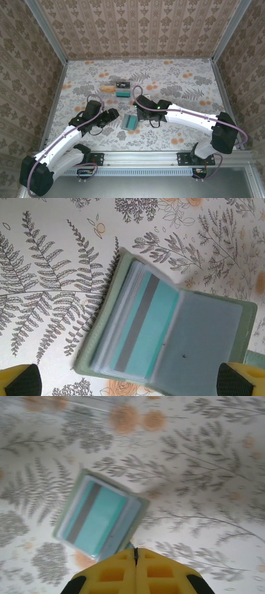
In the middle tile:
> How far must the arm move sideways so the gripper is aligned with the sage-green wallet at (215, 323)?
About 8.0 cm to the right, I think.
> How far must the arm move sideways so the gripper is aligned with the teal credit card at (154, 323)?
About 2.5 cm to the right, I think.
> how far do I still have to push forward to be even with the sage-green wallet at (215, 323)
Roughly 11.1 cm ahead of the tips.
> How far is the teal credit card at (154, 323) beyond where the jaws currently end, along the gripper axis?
11.4 cm from the fingertips.
